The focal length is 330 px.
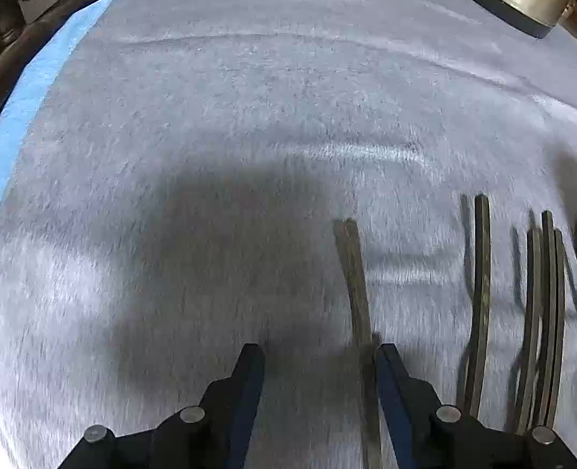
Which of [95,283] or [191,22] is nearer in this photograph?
[95,283]

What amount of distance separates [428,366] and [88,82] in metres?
0.26

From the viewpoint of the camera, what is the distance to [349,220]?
14.9 cm

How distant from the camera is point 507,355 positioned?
0.13 meters

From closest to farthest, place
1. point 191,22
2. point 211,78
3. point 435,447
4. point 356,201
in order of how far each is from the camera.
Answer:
point 435,447 < point 356,201 < point 211,78 < point 191,22

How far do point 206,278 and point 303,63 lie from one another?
0.15 metres

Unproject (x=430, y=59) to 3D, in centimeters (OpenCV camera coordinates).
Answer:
(10.3, -13.6, 20.9)

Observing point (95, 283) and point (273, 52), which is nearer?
point (95, 283)

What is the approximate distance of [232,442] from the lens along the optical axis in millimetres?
71

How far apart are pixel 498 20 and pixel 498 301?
36.2cm

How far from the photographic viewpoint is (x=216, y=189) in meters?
0.15

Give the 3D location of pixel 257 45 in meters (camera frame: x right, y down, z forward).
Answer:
(-0.023, -0.127, 0.195)

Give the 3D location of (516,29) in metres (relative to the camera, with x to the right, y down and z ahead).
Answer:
(0.272, -0.269, 0.280)

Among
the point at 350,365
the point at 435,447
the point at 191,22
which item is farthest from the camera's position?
the point at 191,22

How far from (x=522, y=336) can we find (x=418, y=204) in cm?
8.8

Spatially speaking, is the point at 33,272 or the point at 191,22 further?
the point at 191,22

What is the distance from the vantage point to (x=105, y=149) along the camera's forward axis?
0.15m

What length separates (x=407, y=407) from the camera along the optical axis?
7.7 cm

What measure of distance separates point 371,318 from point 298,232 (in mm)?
48

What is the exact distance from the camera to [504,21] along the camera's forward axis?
28.2 cm

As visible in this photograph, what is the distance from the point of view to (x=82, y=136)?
0.16 m

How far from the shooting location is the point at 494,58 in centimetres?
22.9

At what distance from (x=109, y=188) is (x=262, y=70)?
0.366ft
